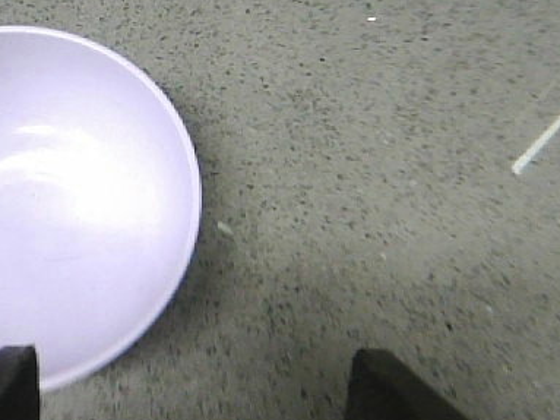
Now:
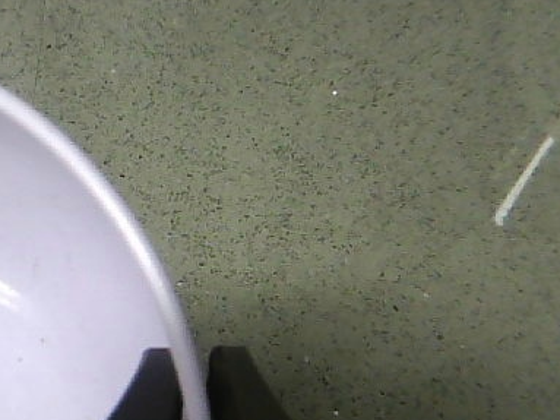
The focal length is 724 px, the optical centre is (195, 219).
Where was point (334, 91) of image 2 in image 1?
[371, 17]
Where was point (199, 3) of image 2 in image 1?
out of view
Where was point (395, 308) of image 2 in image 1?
[446, 320]
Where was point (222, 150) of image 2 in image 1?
[221, 91]
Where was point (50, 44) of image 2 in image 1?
out of view
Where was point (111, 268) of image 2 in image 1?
moved
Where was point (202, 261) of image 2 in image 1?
hidden
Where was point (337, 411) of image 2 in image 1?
out of view
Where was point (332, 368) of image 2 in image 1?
hidden
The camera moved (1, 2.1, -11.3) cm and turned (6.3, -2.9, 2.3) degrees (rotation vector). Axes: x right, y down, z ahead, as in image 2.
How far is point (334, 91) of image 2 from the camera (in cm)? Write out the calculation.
In image 1: (371, 17)
Lens distortion: small
Corrected for the turn = (371, 17) rotated by (-6.3, 2.9, -2.3) degrees = (399, 91)
Shift in x = 399 − 334 = 65 px
Pixels from centre = 399 − 195 = 204 px
Depth = (focal length × move right − pixels from centre × move ahead) / shift = (724 × 1 − 204 × (-11.3)) / 65 = (724 − (-2305.2)) / 65 = 3029.2 / 65 = 46.6 cm
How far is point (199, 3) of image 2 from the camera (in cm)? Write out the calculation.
In image 1: out of view, so can't triangulate
Depth by eye ≈ 50.5 cm
